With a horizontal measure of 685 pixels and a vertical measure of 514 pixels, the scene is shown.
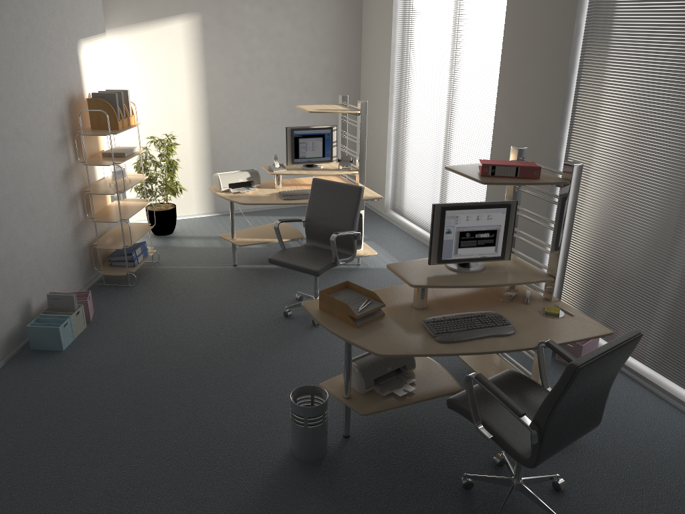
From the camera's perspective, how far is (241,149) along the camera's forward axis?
7240 mm

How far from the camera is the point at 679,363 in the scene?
12.6ft

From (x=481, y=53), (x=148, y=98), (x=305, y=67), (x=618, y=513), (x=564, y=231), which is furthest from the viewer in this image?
(x=305, y=67)

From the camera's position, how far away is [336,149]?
5.96m

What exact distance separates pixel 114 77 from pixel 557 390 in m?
5.79

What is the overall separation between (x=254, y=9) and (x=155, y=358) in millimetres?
4332

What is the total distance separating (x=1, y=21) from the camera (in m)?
4.03

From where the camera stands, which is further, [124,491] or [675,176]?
[675,176]

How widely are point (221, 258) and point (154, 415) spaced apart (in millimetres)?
2597

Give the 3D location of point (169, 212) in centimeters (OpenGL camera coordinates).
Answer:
(-191, 49, -655)

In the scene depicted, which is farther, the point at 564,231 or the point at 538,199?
the point at 538,199

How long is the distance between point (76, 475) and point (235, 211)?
4.64m

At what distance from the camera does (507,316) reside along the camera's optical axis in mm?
3360

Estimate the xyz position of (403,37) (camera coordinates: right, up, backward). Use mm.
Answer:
(675, 2415, -6540)

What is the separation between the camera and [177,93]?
6.73m

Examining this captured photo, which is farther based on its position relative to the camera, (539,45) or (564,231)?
(539,45)

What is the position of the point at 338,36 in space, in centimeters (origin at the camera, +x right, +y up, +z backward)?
(-4, 269, -723)

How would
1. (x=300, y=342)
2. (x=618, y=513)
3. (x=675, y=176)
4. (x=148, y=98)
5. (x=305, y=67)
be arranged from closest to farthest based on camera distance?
1. (x=618, y=513)
2. (x=675, y=176)
3. (x=300, y=342)
4. (x=148, y=98)
5. (x=305, y=67)

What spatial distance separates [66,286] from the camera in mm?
5014

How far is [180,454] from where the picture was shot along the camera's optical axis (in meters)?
3.34

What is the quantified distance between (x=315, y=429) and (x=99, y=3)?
174 inches

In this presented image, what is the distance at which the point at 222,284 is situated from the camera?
546 centimetres

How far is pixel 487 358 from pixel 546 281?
0.84m
